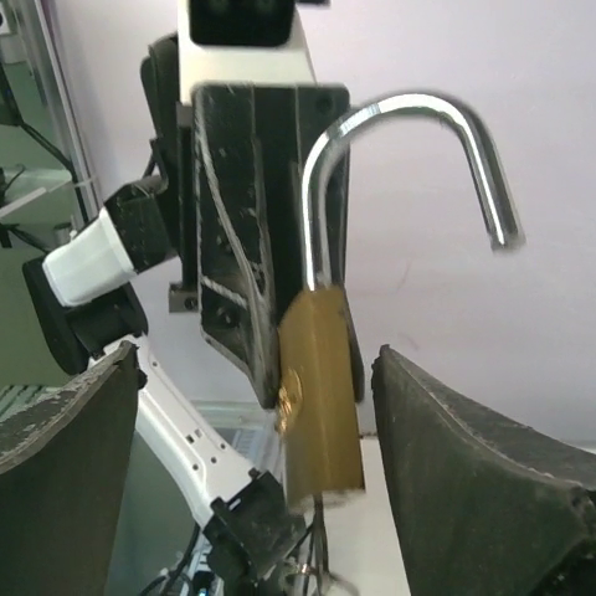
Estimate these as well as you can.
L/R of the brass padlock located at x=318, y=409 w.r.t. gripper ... Right.
